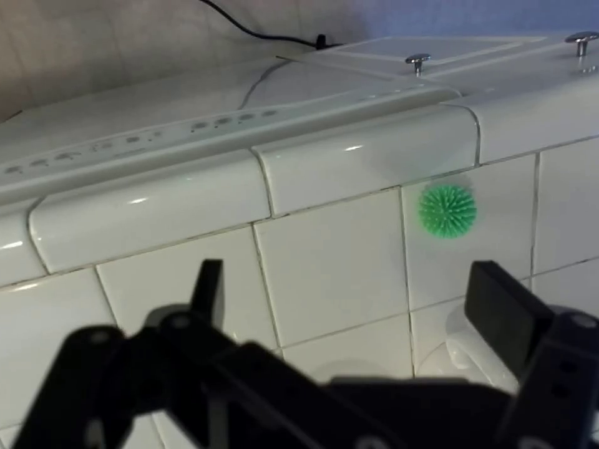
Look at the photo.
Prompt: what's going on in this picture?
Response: a black gripper is in front of a white tiled wall with a spiky green ball against it, below a ledge with a black cable and metal knobs behind it.

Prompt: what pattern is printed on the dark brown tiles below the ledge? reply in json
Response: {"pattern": null, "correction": "the tiles below the ledge are plain white, not dark brown"}

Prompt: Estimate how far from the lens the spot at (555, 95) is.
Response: 35 cm

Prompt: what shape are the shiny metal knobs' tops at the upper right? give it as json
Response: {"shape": "round and flattened, like a mushroom cap"}

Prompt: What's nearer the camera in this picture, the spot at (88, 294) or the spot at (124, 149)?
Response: the spot at (88, 294)

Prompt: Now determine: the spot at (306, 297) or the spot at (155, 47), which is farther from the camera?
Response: the spot at (155, 47)

